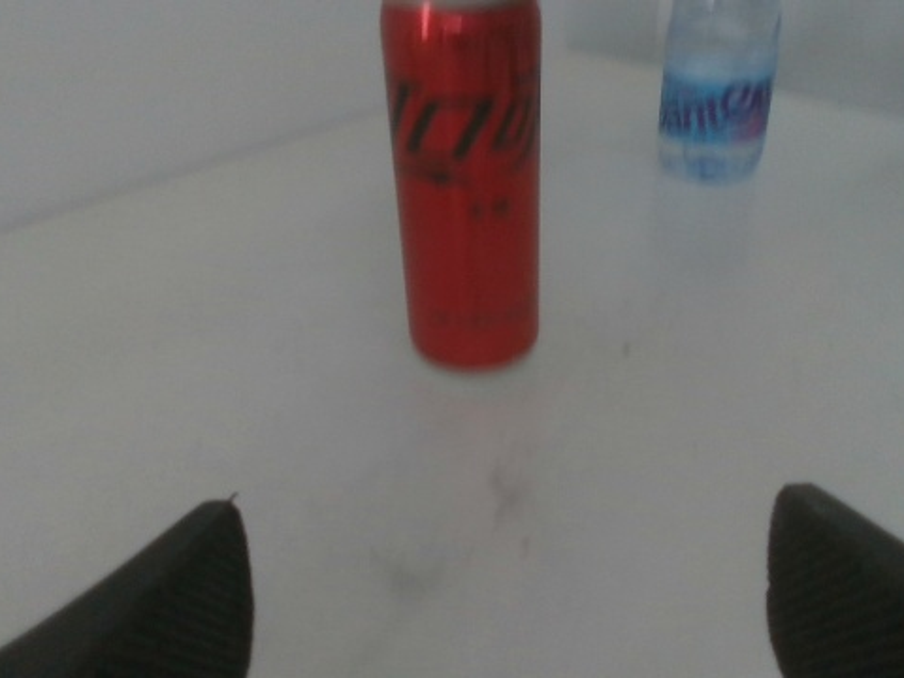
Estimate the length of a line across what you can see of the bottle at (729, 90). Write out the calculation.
Actual span ≈ 5.9 cm
Opposite edges: (664, 84), (771, 94)
Apparent span = sqrt((771 - 664)^2 + (94 - 84)^2) = 107 px
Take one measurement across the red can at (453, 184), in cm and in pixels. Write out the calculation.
Actual span ≈ 5.0 cm
Opposite edges: (398, 184), (537, 184)
Apparent span = 537 - 398 = 139 px
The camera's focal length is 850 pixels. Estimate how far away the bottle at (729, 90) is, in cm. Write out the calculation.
Depth = focal length * actual span / apparent span = 850 * 5.9 / 107 = 46.9 cm
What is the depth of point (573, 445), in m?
0.33
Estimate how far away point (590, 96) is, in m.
0.69
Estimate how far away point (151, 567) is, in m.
0.10
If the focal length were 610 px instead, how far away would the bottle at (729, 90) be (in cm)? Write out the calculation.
Depth = focal length * actual span / apparent span = 610 * 5.9 / 107 = 33.6 cm
